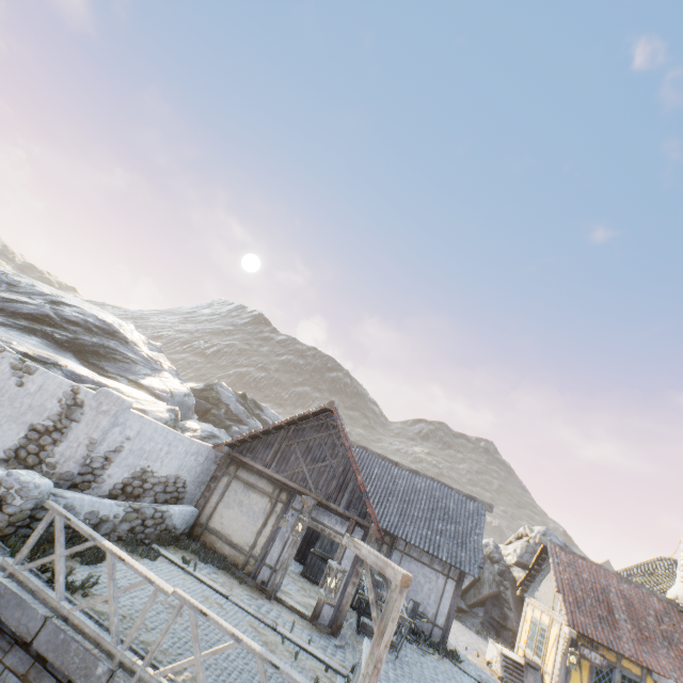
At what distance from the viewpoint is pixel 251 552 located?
10.9 metres

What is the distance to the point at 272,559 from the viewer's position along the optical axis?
10750 mm

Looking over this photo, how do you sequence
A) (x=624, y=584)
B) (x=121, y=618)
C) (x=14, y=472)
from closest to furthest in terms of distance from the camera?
(x=121, y=618) → (x=14, y=472) → (x=624, y=584)

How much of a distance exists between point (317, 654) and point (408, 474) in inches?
402

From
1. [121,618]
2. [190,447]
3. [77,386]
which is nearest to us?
[121,618]

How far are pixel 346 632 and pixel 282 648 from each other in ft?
10.9

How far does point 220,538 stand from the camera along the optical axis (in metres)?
11.1

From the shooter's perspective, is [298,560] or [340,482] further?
[298,560]

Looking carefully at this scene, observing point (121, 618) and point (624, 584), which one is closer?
point (121, 618)

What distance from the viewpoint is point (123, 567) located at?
7891 millimetres

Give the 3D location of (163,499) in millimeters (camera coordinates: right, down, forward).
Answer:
(-5528, 4931, 10625)

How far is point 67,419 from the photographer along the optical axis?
8180 millimetres

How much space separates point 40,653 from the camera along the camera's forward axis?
5.34m

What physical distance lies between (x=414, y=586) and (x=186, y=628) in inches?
428

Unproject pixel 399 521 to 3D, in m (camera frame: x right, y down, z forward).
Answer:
(2.59, 8.01, 15.20)

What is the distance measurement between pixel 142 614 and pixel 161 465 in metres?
5.36

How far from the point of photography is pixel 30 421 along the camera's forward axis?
8.27 metres

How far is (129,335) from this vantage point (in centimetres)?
2434

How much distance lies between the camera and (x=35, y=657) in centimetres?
531

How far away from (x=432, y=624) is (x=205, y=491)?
35.1 ft

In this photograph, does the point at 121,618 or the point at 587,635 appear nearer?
the point at 121,618

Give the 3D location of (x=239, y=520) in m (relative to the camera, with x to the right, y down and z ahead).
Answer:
(-3.38, 5.93, 11.32)

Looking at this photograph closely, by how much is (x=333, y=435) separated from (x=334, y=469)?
1.09 m
